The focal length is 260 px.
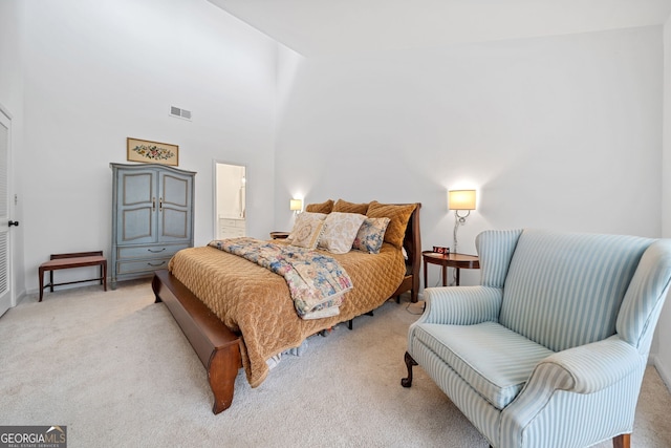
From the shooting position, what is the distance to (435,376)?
130 cm

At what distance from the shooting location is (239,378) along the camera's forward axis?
5.48 ft

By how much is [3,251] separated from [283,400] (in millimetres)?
3125

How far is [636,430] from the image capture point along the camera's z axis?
4.23ft

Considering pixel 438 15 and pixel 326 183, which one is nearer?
pixel 438 15

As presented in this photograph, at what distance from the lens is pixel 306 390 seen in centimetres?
156

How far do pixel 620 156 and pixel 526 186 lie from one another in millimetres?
635

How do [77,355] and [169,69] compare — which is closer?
[77,355]

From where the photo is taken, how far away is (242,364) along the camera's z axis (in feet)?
4.82

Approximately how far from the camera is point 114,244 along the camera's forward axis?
10.8ft

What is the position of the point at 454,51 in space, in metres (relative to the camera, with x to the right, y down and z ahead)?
(1.31, -1.89, 2.90)

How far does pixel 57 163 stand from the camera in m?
3.26

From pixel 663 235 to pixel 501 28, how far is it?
2.02 m

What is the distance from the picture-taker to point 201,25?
14.4 ft

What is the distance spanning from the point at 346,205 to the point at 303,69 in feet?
9.27

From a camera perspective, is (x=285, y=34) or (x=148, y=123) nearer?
(x=285, y=34)

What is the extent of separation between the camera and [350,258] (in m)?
2.44

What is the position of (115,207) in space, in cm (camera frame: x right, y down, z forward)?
(-273, -21, 327)

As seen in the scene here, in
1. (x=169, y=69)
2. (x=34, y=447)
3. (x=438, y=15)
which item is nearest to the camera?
(x=34, y=447)

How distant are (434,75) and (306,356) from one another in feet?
10.6

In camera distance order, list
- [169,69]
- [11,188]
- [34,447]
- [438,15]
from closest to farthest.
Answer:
[34,447]
[438,15]
[11,188]
[169,69]

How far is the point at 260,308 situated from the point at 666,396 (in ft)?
7.90

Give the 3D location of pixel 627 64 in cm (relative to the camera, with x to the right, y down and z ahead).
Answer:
(230, -126, 208)
